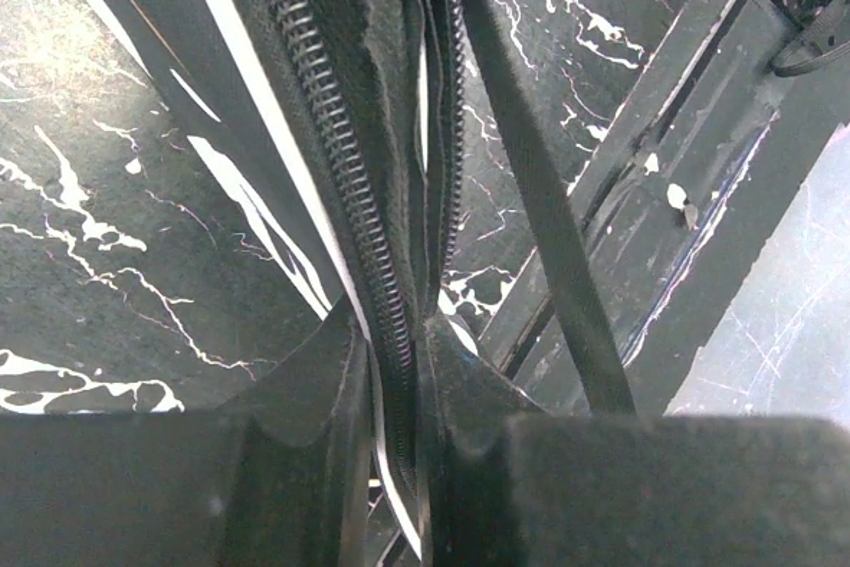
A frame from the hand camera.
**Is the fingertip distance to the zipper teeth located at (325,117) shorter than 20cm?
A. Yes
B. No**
A. Yes

